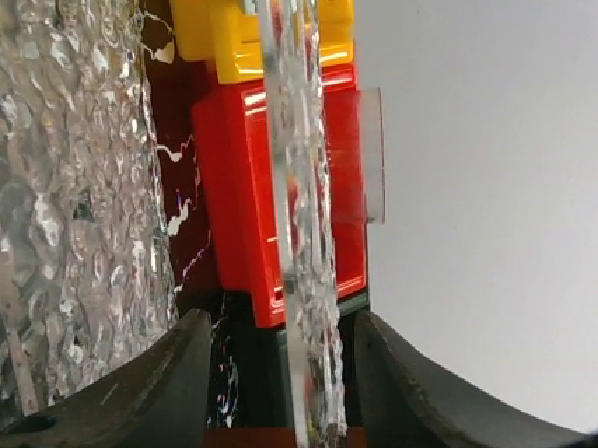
Estimate the distance from the camera to the point at (402,18).
(1) 84.0 centimetres
(2) 54.3 centimetres
(2)

Estimate the distance from the camera to the point at (18,32).
(1) 13.7 centimetres
(2) 8.4 centimetres
(3) 5.2 centimetres
(4) 3.2 centimetres
(1)

For this image, is the point at (573,116) less than 20 centimetres away from the camera?
(1) No
(2) Yes
(1)

